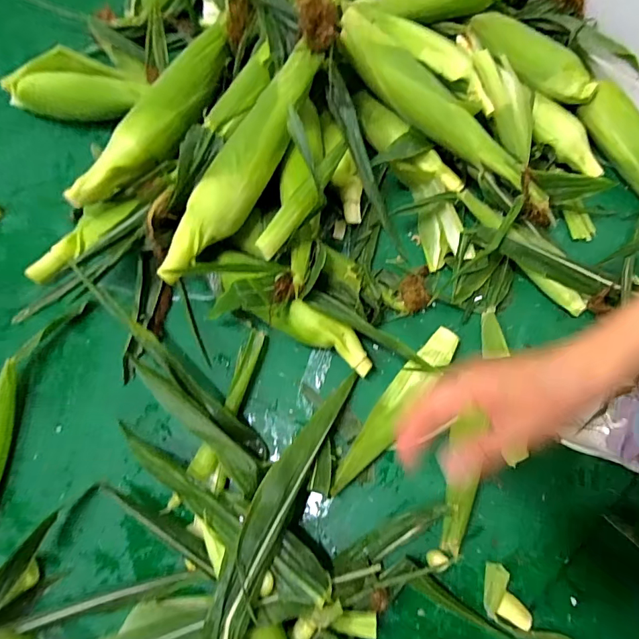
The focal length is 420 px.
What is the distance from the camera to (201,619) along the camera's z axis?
364 mm

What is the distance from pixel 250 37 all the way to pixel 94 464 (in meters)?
0.522

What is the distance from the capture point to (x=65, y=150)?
68.1 cm

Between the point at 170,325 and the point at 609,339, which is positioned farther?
the point at 170,325

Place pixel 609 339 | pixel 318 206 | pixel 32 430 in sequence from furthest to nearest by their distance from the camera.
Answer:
pixel 32 430 > pixel 318 206 > pixel 609 339

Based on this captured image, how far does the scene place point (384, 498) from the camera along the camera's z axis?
0.429 m

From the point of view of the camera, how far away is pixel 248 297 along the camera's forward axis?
1.523 feet

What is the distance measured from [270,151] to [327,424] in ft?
0.985

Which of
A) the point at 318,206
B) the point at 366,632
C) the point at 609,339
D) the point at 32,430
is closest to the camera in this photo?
the point at 609,339

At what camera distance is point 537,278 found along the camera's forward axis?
477 millimetres

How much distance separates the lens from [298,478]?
410 mm

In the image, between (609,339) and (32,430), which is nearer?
(609,339)

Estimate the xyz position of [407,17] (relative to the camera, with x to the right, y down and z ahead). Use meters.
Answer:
(0.123, -0.403, 0.593)

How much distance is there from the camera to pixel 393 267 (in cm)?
53.0

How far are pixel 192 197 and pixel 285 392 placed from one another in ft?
0.764

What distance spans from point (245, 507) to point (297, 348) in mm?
185

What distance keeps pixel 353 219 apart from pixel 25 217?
0.447 metres

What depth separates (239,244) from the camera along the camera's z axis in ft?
1.740

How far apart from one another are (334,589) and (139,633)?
0.171 meters

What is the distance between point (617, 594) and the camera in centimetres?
36.7

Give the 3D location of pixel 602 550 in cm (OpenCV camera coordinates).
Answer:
(29.1, 23.7, 38.4)

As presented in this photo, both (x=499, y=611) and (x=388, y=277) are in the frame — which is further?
(x=388, y=277)

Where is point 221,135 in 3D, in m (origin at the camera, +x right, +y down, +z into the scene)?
(-0.104, -0.200, 0.504)
